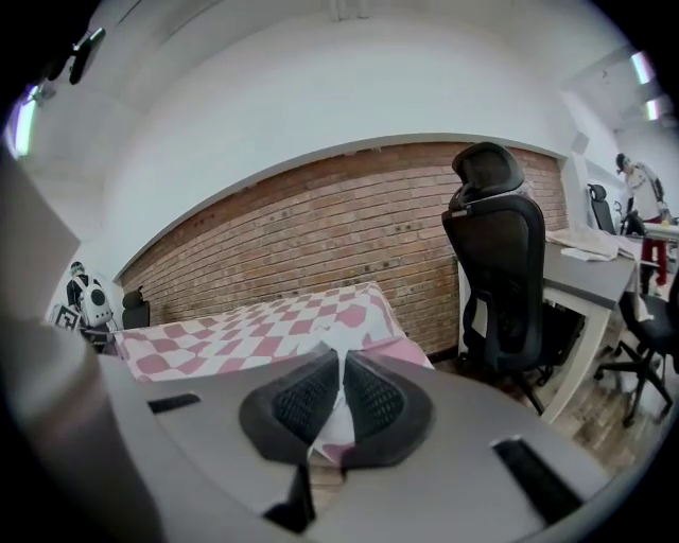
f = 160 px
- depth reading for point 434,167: 75.4 cm
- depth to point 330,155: 72.3 cm
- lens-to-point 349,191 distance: 81.3 cm
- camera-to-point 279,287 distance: 93.1 cm
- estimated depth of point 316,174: 80.3 cm
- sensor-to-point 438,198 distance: 78.7 cm
